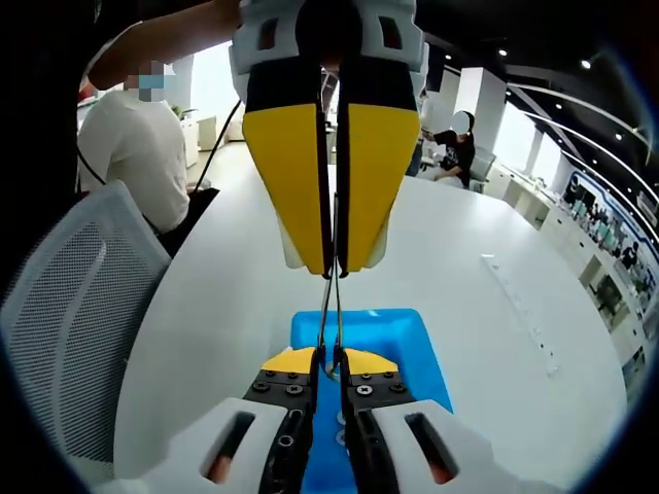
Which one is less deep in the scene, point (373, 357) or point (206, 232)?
point (373, 357)
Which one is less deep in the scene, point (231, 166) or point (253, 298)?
point (253, 298)
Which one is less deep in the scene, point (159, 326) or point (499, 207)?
point (159, 326)
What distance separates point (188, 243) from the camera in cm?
30.4 cm
